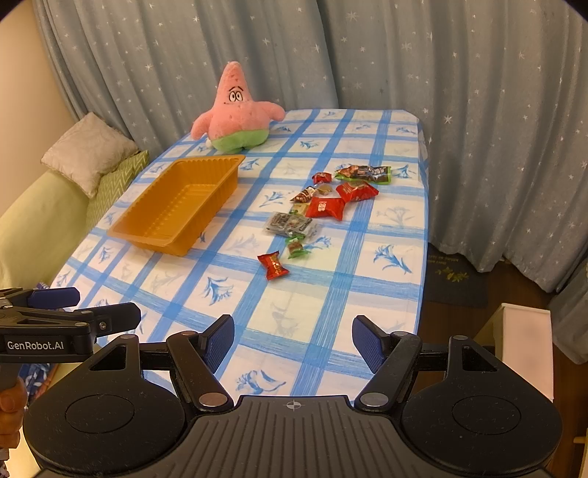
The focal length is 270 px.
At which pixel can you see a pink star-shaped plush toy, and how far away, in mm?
[239,114], 601 mm

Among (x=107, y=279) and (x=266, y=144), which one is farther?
(x=266, y=144)

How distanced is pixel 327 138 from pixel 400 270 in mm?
444

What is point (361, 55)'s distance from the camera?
27.15 inches

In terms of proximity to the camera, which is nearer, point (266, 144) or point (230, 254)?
point (230, 254)

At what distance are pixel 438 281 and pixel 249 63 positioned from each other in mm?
1199

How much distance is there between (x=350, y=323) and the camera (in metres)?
0.32

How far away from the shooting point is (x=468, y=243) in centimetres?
108.1

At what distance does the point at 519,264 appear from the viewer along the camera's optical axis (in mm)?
1010

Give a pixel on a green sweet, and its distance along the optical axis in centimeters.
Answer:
(296,248), 40.7 centimeters

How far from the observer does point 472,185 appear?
87.2 cm

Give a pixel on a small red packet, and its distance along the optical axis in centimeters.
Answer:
(273, 265), 39.0 centimeters

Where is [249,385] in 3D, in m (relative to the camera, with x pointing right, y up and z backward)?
(-0.051, -0.152, -0.292)

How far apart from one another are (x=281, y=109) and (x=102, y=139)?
3.621 feet

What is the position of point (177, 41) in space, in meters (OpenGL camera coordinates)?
(-0.449, 0.825, -0.753)

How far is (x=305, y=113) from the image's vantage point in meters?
0.81

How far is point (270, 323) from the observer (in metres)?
0.35

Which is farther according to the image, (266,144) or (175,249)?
(266,144)

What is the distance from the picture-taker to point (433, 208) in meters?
1.06

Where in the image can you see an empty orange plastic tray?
(127, 230)

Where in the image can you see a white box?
[522,349]

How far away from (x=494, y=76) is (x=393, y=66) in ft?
1.11
